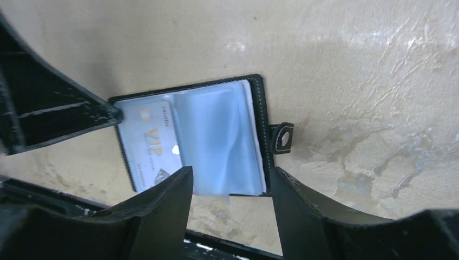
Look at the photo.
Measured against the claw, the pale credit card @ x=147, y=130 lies left.
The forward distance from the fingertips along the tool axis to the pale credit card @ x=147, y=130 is 2.8 in.
